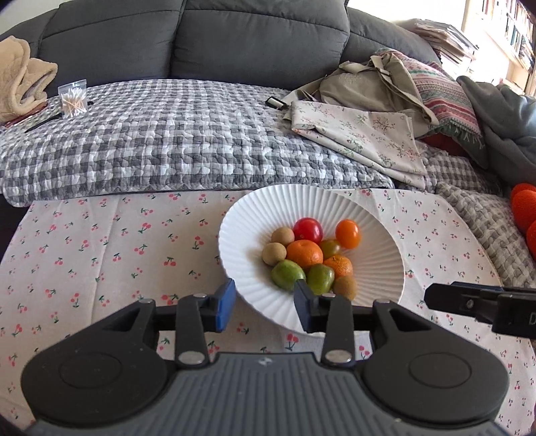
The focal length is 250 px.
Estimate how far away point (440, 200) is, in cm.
41.9
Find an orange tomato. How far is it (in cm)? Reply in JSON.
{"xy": [347, 233], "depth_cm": 28.4}
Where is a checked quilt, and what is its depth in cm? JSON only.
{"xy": [167, 141], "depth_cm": 35.0}
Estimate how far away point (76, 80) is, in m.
0.556
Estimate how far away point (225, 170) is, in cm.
36.1
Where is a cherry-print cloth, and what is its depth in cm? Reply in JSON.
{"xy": [117, 252], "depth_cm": 26.2}
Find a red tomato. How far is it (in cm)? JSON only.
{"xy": [308, 230], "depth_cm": 28.5}
